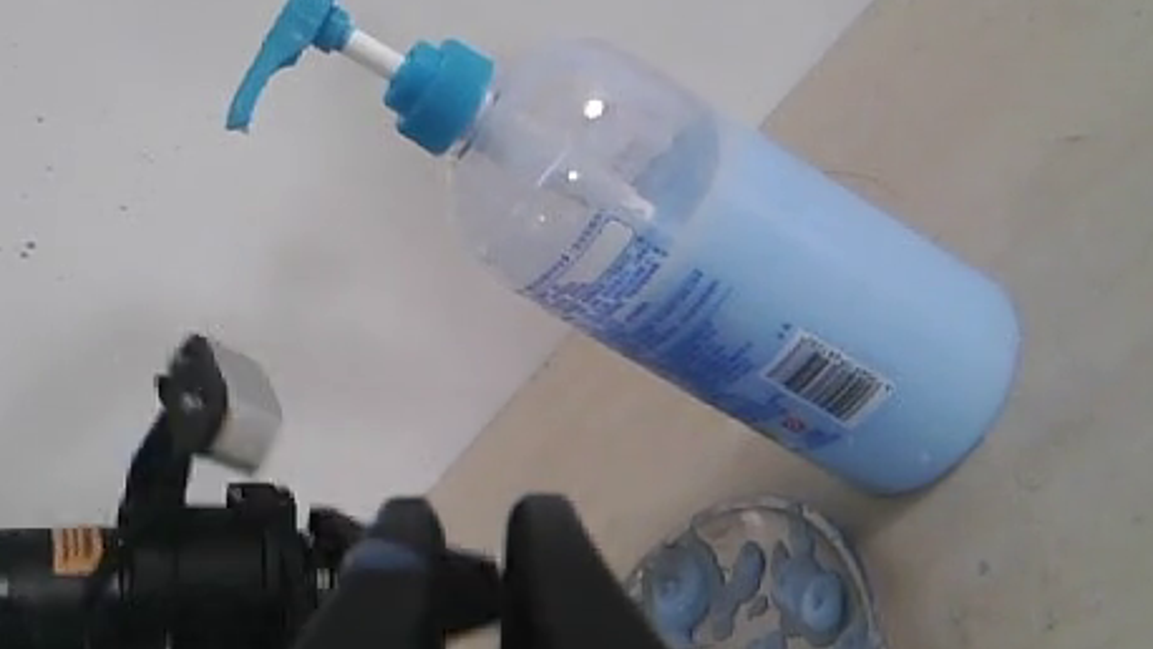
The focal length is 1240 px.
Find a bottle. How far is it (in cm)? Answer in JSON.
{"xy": [759, 282], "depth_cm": 38.0}
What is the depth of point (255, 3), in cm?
65.4
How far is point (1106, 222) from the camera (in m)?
0.405
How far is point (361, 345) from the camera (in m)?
0.774
